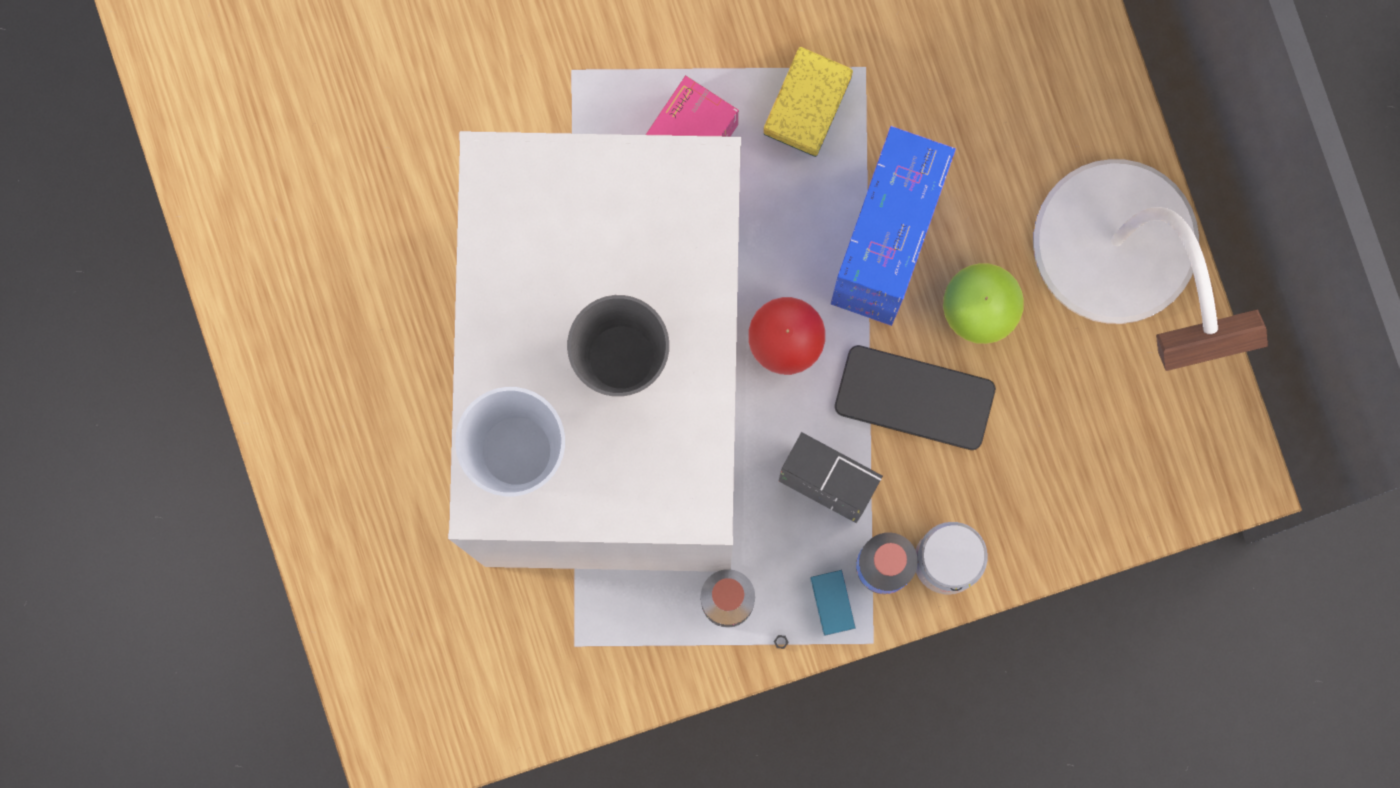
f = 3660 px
(1) Is the spot at pixel (x=501, y=257) nearer than 500 centimeters to the camera or not? (Y/N)
Solution: Y
(2) Out of the cup at (x=618, y=345) and the spot at pixel (x=505, y=79), which one is the farther away?
Solution: spot at pixel (x=505, y=79)
(3) Roughly how far is the block at (x=832, y=602) from the sponge at (x=807, y=101) in the actual scene? Use cm.
Solution: 49
(4) If I'm looking through this camera, how far away is the block at (x=832, y=602)? Use cm.
Solution: 351
